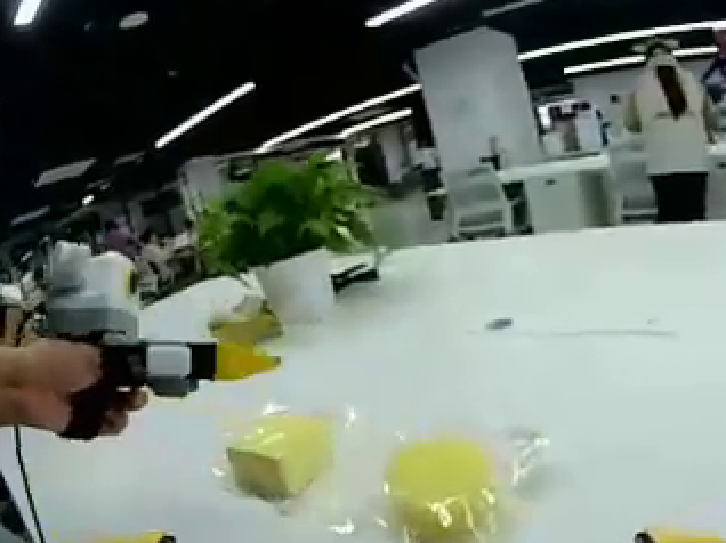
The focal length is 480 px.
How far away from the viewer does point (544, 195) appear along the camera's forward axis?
3.08 meters

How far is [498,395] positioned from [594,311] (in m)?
0.23

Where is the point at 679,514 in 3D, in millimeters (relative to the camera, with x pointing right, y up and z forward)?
(201, -150, 230)

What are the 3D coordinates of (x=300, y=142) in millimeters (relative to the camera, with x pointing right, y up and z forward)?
(-747, 1526, 5532)

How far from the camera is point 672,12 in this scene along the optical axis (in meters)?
4.68

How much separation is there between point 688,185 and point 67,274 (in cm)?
278.9

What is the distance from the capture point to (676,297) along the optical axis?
0.55m

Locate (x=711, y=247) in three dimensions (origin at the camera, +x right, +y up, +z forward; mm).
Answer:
(616, 62, 701)

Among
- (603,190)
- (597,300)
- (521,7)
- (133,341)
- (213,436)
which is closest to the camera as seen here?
(133,341)

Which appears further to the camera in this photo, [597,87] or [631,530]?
[597,87]

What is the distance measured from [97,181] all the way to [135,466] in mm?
5602

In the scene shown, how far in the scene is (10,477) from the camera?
571mm

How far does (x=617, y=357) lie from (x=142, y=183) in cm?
578.8

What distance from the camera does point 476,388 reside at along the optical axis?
488 millimetres

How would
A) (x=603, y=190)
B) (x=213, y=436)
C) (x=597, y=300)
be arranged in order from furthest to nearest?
(x=603, y=190) → (x=597, y=300) → (x=213, y=436)

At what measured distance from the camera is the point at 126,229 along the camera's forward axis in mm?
5251

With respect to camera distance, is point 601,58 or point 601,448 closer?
point 601,448

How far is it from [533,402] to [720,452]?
19.0 cm

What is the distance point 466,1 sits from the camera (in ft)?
14.99

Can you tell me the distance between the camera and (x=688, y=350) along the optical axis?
41.5cm

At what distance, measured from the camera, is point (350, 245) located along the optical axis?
0.96 m

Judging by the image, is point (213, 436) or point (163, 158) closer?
point (213, 436)

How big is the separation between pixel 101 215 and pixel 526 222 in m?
4.65
